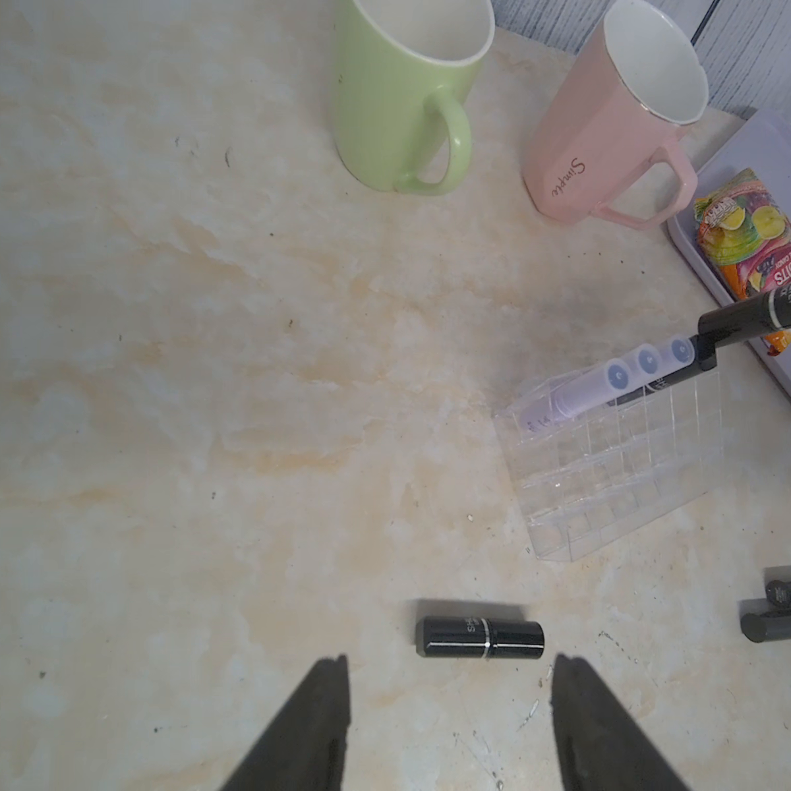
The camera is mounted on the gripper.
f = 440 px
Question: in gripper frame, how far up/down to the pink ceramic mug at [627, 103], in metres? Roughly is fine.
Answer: up by 0.12

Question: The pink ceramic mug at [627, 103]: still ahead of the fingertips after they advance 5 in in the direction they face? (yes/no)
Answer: yes

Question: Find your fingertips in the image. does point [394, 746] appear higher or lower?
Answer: lower

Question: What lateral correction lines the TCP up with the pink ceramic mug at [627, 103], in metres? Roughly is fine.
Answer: right by 0.11

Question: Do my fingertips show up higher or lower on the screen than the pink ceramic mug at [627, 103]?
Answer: lower

